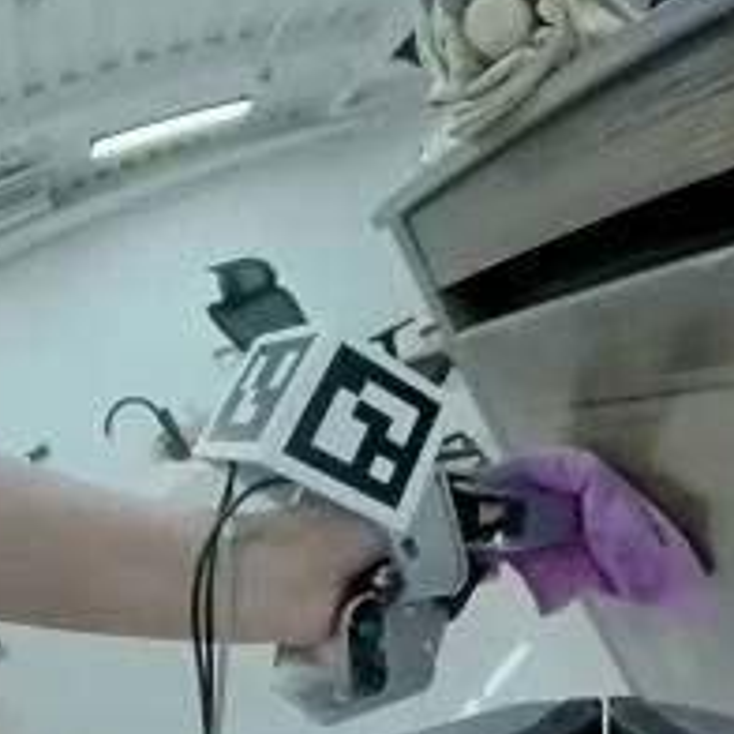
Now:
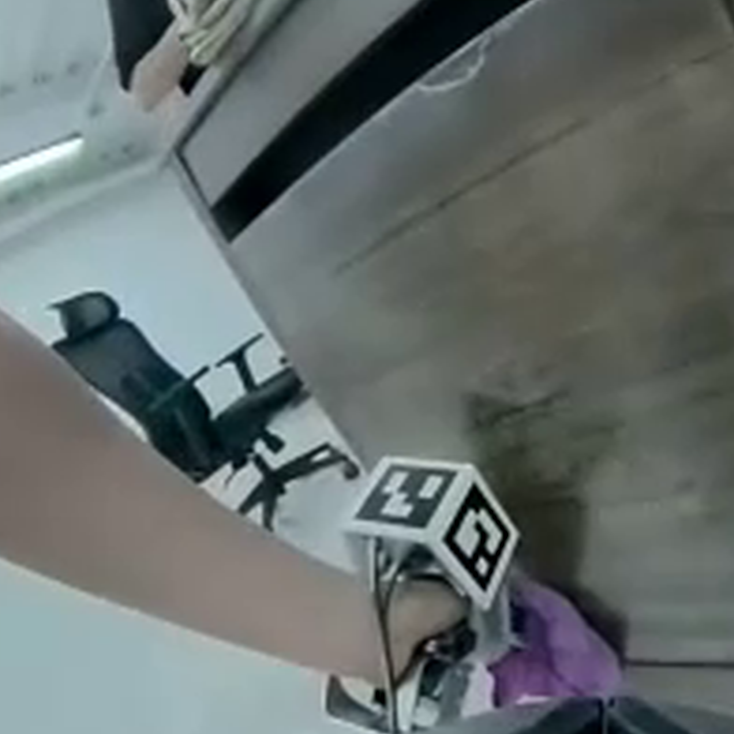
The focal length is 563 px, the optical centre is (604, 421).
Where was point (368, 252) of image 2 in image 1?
[647, 402]
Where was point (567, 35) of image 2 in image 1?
out of view
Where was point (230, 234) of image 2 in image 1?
[459, 322]
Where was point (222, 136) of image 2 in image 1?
[468, 220]
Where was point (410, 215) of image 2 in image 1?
[713, 379]
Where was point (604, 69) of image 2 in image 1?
out of view
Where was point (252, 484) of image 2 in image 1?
hidden
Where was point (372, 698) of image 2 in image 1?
out of view
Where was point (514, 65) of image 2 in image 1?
out of view
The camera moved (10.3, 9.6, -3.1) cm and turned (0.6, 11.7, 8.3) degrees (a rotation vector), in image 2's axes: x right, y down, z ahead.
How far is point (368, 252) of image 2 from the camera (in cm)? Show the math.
Match in image 1: (647, 402)
Lens distortion: too large to triangulate
Estimated depth ≈ 32.2 cm
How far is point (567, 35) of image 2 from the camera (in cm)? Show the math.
Match in image 1: out of view, so can't triangulate
Estimated depth ≈ 21.7 cm
